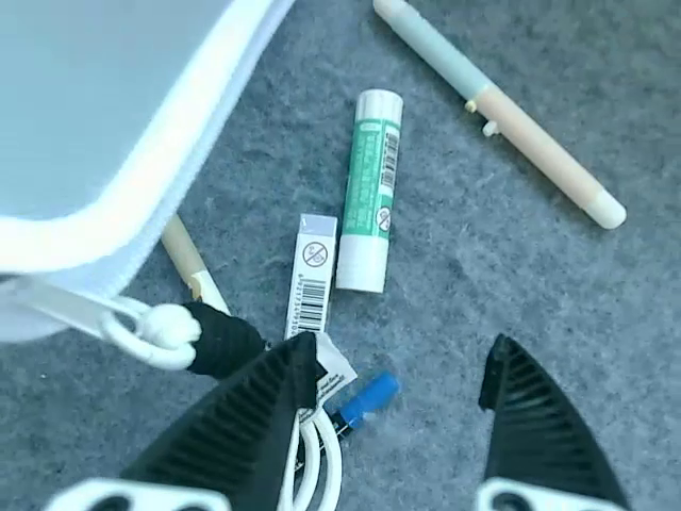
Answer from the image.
> What's the depth to the green stick located at (369, 192)? (in cm) Digits only.
19.1
> Would you say pixel (351, 179) lies more than 9 cm from where the camera is? True or false?
true
> How far does the camera sit from pixel (588, 58)? (in cm) Digits only.
21.5
> Pixel (588, 58) and the green stick located at (369, 192): distance? (in cm) Digits only.
12.0
> For the log: distance between pixel (351, 179) and pixel (206, 377)? (in cm) Digits only.
10.2
> What's the depth of pixel (626, 419) in this frame? (in cm) Digits only.
20.0
> Please compute the straight-line distance between pixel (502, 95) and pixel (421, 488). (in cm) Digits only.
16.7
